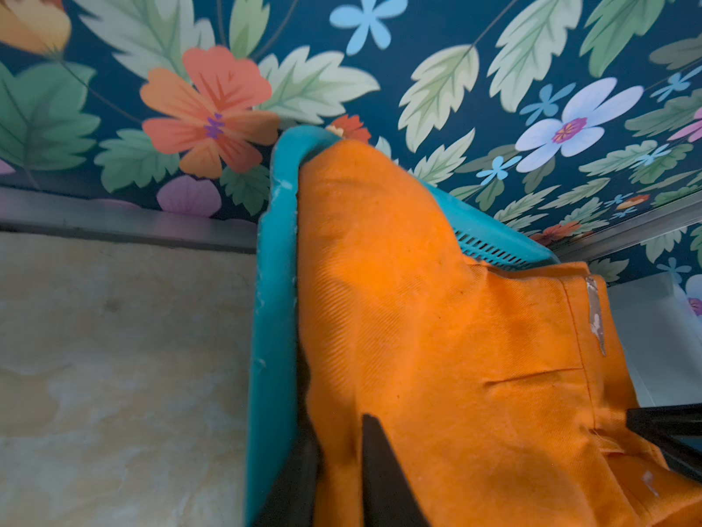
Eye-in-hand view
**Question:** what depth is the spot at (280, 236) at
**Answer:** 12.2 centimetres

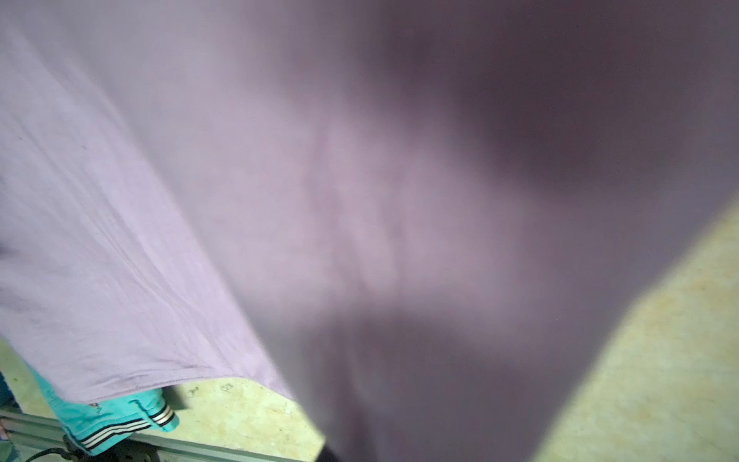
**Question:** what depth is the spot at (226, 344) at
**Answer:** 21.0 centimetres

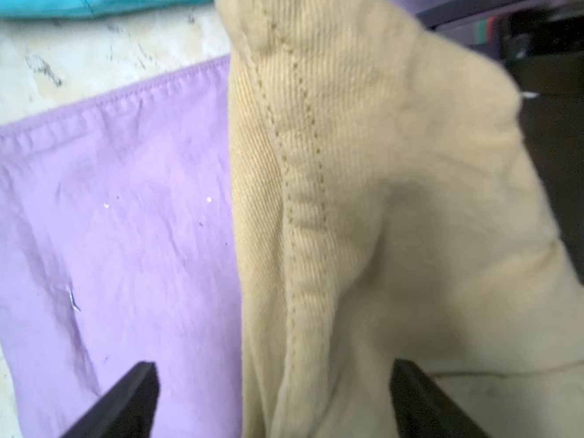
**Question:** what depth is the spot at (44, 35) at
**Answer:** 17.2 centimetres

